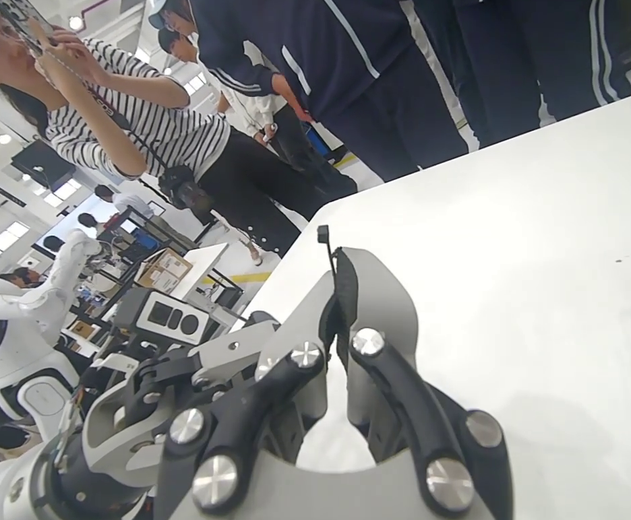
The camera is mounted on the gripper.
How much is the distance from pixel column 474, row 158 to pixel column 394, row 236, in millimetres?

~160 mm

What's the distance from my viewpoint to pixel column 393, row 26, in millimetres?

694 mm or so.

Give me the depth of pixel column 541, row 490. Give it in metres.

Pixel column 541, row 490 sits about 0.146 m away.

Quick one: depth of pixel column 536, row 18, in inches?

21.9 in, roughly.

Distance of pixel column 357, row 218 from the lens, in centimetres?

Pixel column 357, row 218 sits about 53.4 cm away.

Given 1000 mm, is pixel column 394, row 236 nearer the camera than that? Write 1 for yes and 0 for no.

1

